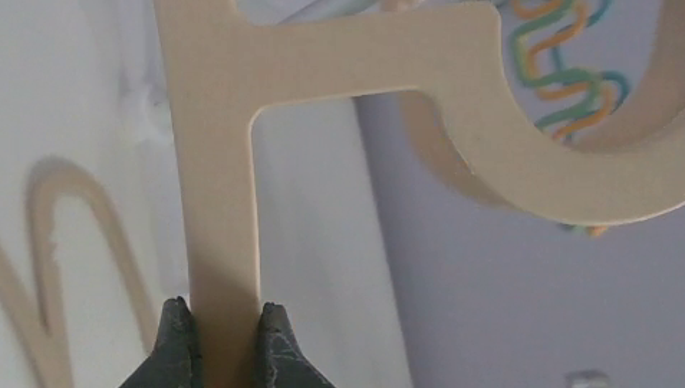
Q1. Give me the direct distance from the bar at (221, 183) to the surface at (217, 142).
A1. Roughly 0.8 cm in a straight line.

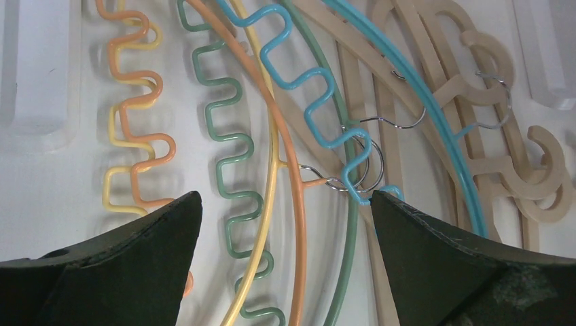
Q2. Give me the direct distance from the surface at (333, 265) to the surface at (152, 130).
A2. Roughly 19.1 cm in a straight line.

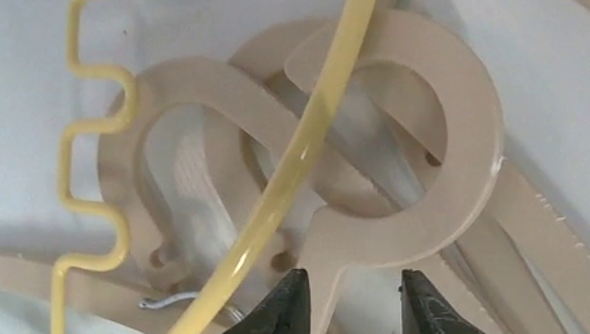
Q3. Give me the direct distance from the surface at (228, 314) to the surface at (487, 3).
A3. Roughly 14.5 cm in a straight line.

